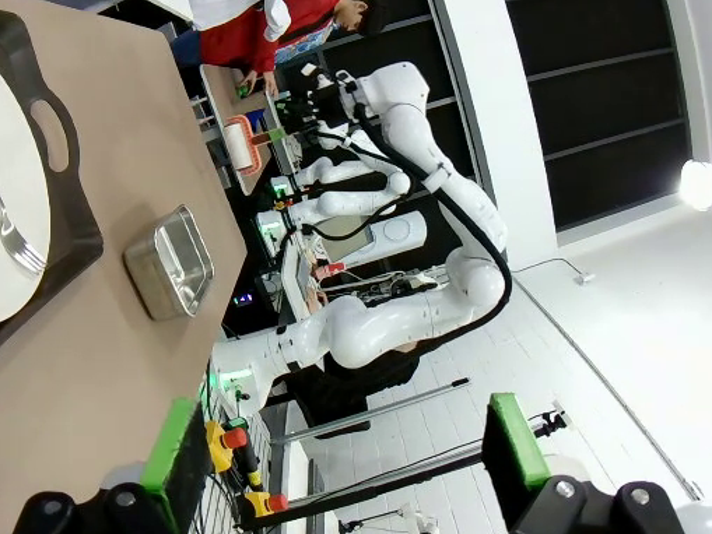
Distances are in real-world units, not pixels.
d(the point at (606, 354), the point at (618, 417)):
0.7 meters
measured depth of the point at (624, 66):
4.6 meters
depth at the point at (618, 417):
2.9 meters
